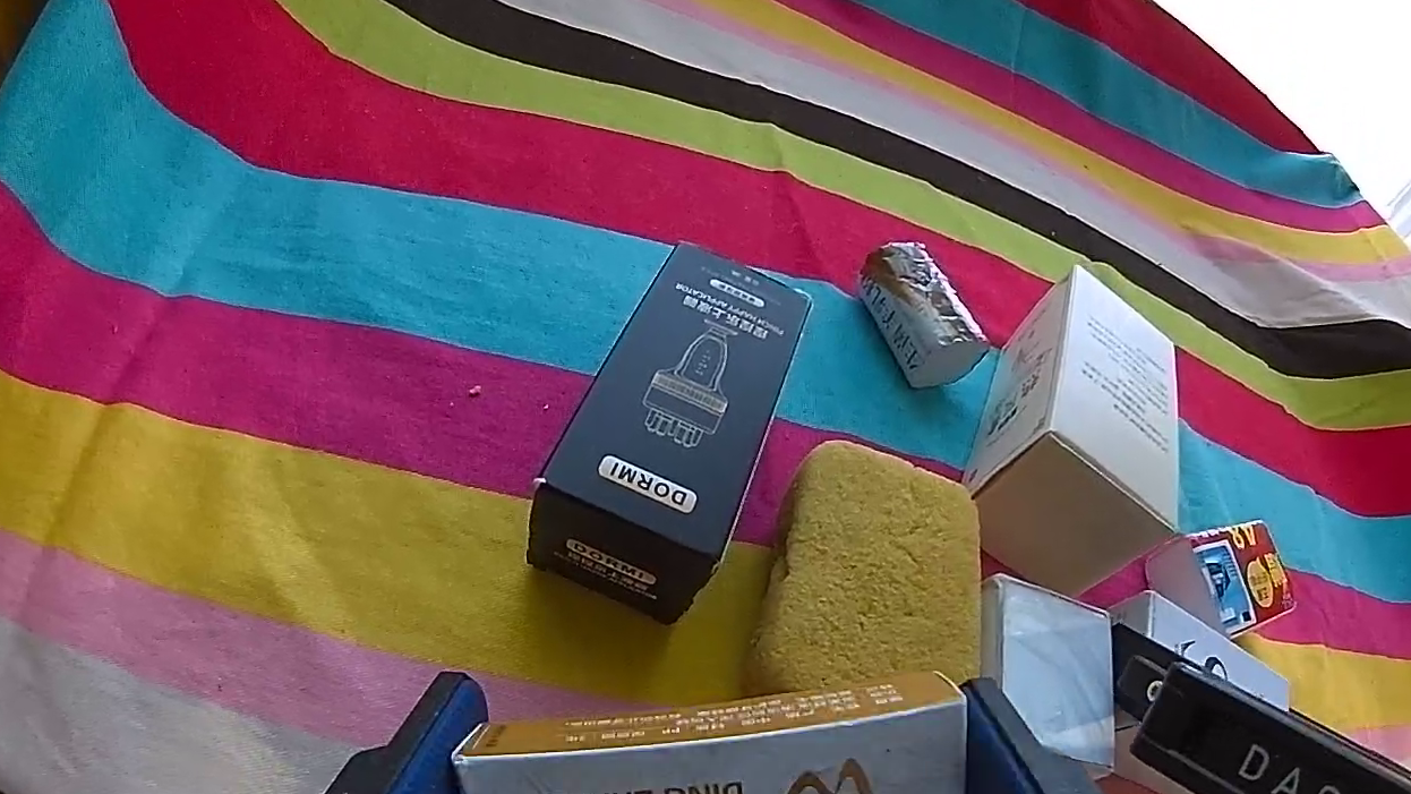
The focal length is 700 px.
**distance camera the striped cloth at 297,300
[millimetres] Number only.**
174

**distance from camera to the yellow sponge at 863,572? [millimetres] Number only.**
149

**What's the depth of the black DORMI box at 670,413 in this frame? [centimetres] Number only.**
14.3

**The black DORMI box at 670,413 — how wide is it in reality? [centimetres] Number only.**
3.8

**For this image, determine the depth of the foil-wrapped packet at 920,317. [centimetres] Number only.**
21.2

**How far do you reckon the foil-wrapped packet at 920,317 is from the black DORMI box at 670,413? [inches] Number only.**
4.3

